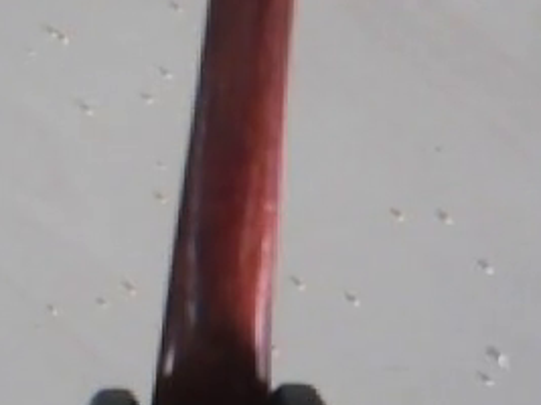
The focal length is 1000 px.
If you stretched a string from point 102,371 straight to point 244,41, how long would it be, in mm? 193 mm
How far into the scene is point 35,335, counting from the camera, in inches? 11 in
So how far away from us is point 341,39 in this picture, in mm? 237 mm
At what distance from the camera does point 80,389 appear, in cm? 28 cm
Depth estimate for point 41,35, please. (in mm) 252 mm
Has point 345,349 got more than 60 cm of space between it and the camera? nope
